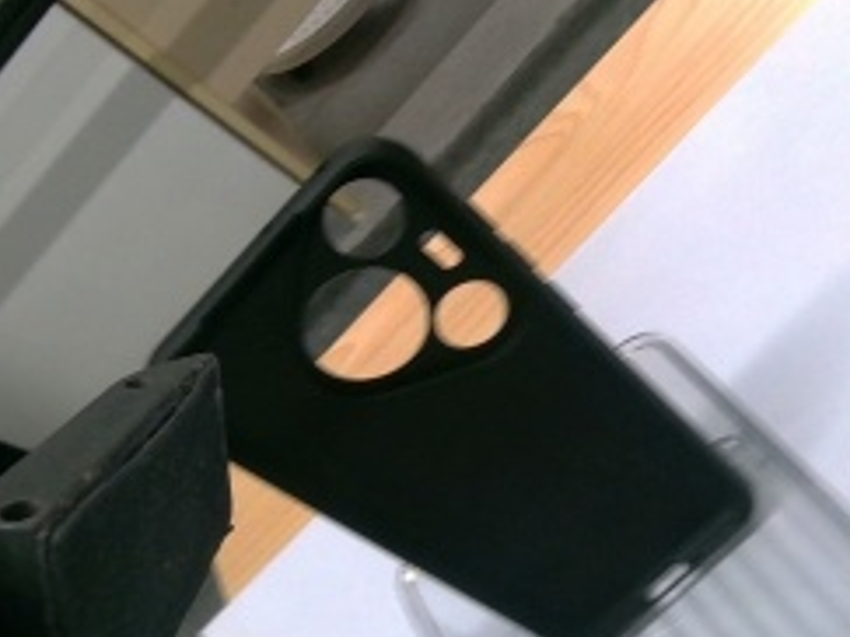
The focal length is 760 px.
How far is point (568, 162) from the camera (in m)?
0.368
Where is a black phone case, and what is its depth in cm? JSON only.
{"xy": [505, 460], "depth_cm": 19.9}
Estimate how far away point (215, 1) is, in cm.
115.5
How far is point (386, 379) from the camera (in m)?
0.181
